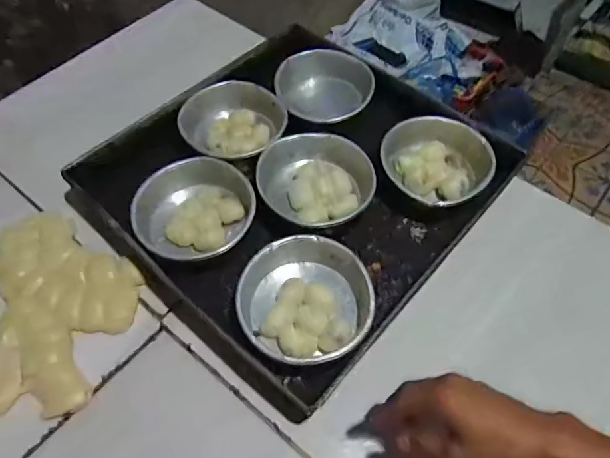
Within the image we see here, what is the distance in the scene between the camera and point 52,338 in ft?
1.777

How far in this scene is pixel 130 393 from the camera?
0.525 meters

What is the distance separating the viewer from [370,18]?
2098mm

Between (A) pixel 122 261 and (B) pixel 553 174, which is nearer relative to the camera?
(A) pixel 122 261

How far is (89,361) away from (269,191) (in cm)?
30.0

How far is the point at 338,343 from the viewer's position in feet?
1.758

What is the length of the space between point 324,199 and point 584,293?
0.418 meters

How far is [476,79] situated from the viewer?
1938mm

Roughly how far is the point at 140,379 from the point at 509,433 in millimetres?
388

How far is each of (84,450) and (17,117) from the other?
1.764 ft

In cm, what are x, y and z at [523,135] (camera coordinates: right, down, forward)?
(84.1, -35.9, 178.7)

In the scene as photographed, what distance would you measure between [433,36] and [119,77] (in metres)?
1.603

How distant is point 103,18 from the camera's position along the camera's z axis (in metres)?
1.192

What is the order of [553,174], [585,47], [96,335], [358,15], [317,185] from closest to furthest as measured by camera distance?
[96,335] < [317,185] < [553,174] < [358,15] < [585,47]

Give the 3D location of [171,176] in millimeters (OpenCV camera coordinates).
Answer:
(-178, -71, 623)

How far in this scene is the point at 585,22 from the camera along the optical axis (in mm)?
2307

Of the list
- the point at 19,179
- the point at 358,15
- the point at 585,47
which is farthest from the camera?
the point at 585,47

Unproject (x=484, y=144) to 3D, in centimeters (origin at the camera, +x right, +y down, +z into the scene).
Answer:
(26.1, -12.2, 67.6)

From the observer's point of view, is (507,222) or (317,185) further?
(507,222)

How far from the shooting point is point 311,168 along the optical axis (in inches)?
26.10

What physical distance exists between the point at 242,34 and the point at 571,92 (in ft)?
6.473

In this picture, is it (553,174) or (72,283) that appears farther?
(553,174)

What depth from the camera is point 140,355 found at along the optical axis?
1.795ft
